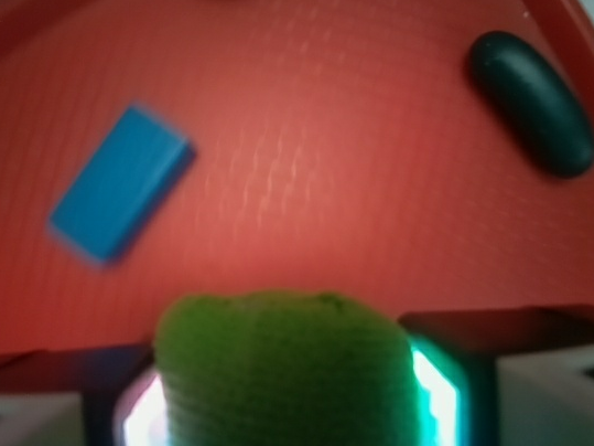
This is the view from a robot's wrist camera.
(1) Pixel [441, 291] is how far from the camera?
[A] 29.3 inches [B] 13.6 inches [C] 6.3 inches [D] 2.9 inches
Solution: C
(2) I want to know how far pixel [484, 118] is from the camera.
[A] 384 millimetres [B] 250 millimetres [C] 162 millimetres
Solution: C
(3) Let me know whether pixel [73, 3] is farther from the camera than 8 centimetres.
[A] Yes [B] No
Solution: A
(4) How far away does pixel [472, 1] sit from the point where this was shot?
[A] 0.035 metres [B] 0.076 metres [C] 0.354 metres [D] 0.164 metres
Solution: D
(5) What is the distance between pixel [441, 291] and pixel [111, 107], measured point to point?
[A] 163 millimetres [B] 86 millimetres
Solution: A
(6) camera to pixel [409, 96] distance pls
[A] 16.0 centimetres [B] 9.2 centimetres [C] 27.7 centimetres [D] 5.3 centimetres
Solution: A
